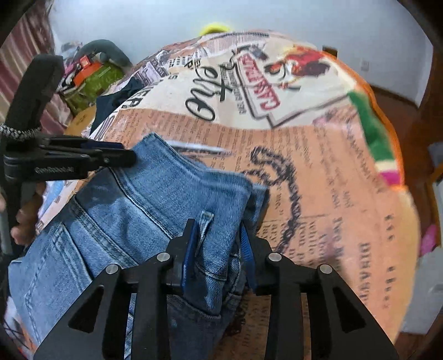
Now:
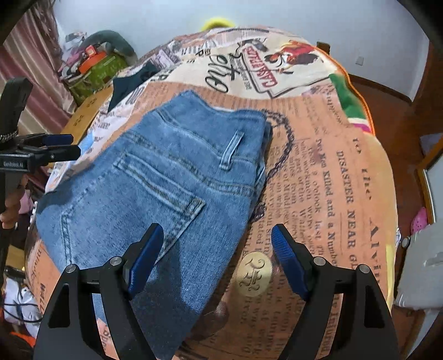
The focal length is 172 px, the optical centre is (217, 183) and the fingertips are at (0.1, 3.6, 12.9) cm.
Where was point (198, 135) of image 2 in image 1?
[154, 216]
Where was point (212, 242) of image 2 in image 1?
out of view
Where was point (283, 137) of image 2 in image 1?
[284, 209]
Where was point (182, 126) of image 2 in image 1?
[136, 196]
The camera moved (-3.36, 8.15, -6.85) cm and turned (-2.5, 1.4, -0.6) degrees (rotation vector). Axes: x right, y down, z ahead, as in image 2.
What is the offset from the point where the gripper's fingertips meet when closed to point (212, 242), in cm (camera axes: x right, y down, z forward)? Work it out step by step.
Same point in image 1: out of view, so can't triangulate
Depth by eye ≈ 13.1 cm
Right of the camera ≈ -0.4 cm
Down from the camera ≈ 4.7 cm
From the fingertips = (right, down, depth) - fingertips = (-0.4, 4.7, 13.1) - (0.1, 3.6, 12.9) = (-0.5, 1.1, 0.2) cm
Would the fingertips close on that exact spot? maybe
